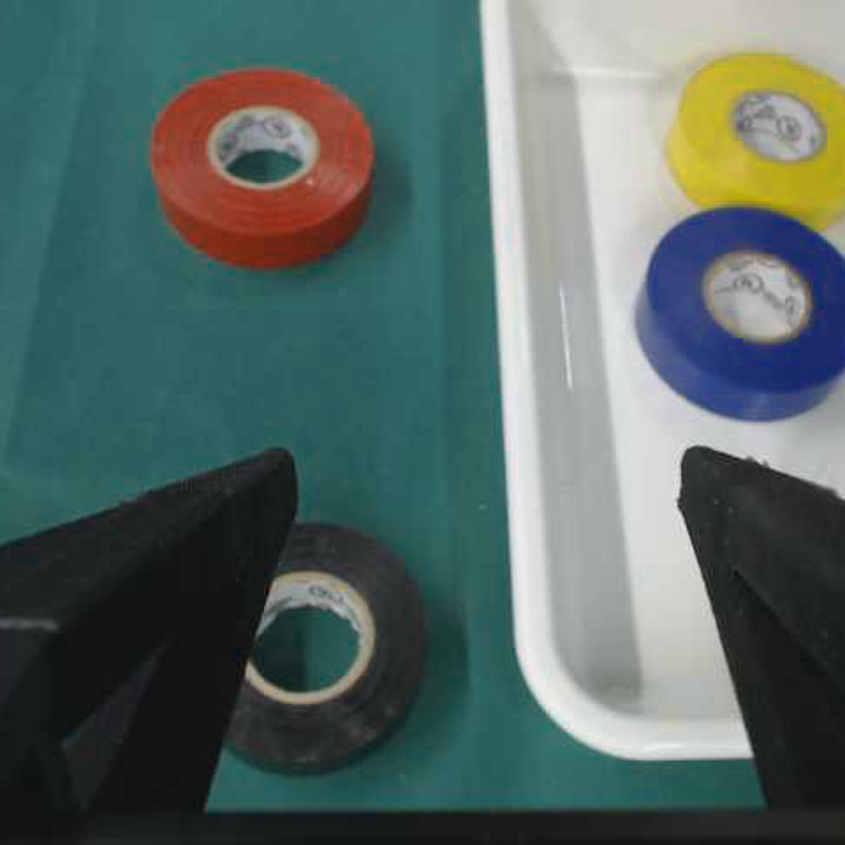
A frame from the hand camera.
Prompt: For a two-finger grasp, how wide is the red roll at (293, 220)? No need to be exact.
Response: 70mm

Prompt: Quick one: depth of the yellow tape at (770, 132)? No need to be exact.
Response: 417mm

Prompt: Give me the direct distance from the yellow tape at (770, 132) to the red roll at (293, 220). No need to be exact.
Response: 178mm

